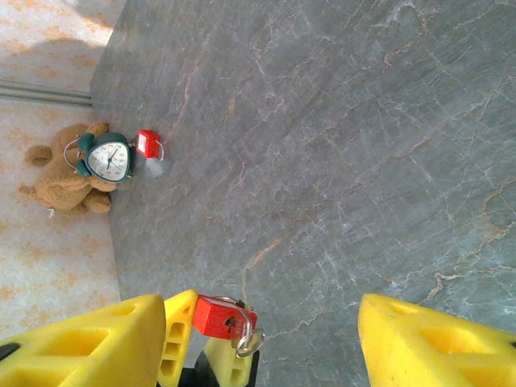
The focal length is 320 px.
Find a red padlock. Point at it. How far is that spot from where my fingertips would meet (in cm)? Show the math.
Where the fingertips would meet: at (262, 309), depth ≈ 9.3 cm
Red padlock: at (149, 147), depth ≈ 51.8 cm
Ahead = object depth - fingertip depth = 51.8 - 9.3 = 42.5 cm
Right of the fingertips ≈ -18.4 cm
Down from the fingertips ≈ -10.7 cm
Total distance = √(ahead² + right² + down²) = √(42.5² + (-18.4)² + (-10.7)²) = 47.5 cm
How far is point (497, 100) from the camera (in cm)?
18.6
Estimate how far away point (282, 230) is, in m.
0.325
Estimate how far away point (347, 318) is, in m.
0.273
